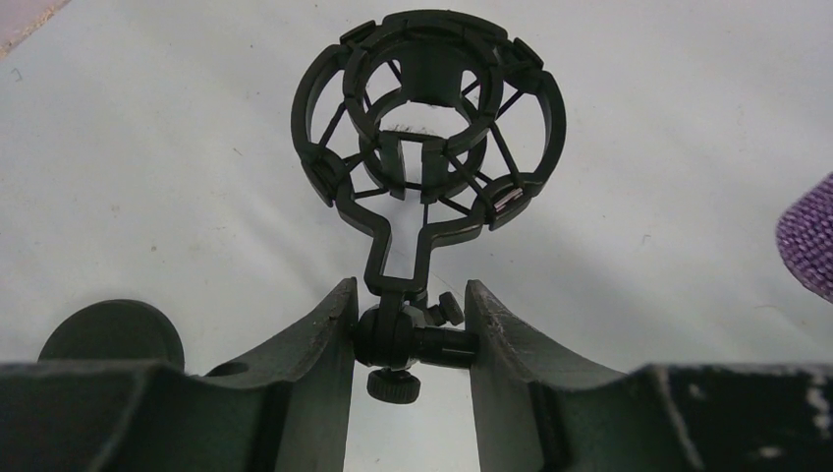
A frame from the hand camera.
How far into the scene is the purple microphone, counting from the camera, in cm? Answer: 10.8
which way to nudge the arm for the purple microphone, left or right Answer: right
